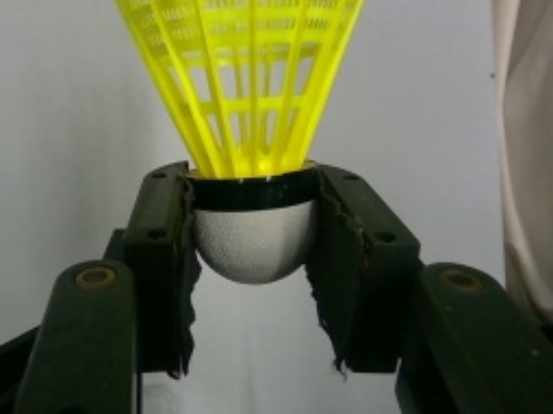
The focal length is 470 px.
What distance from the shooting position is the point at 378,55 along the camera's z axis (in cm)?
24.5

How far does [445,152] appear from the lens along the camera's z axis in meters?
0.257

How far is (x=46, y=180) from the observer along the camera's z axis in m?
0.212

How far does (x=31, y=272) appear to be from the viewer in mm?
214

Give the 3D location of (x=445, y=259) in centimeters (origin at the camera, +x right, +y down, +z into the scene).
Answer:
(8.6, 2.7, 26.1)

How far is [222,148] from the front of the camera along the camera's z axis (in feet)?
0.254

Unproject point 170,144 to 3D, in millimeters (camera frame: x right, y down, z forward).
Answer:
(-52, -31, 224)

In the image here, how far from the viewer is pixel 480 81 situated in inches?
10.15

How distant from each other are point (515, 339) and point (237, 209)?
1.68 inches

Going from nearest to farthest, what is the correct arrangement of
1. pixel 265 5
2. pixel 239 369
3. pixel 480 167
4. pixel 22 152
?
pixel 265 5, pixel 22 152, pixel 239 369, pixel 480 167

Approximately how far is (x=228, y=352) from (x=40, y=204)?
4.66 inches

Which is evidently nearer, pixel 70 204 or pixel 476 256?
pixel 70 204

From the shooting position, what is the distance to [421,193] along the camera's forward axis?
0.838 feet

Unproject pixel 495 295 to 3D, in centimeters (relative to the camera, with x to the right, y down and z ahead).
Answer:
(2.6, 1.1, 6.2)

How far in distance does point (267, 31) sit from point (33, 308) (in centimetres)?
20.2

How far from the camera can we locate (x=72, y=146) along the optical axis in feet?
0.702

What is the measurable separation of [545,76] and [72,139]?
0.826ft

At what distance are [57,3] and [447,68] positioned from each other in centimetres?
19.7

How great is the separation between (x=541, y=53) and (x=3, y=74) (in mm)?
280

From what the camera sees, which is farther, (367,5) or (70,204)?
(367,5)

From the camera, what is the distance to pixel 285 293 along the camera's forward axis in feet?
0.797

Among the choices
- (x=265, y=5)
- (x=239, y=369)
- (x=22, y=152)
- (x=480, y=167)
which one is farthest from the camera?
(x=480, y=167)

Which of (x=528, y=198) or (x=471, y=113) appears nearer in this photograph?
(x=471, y=113)
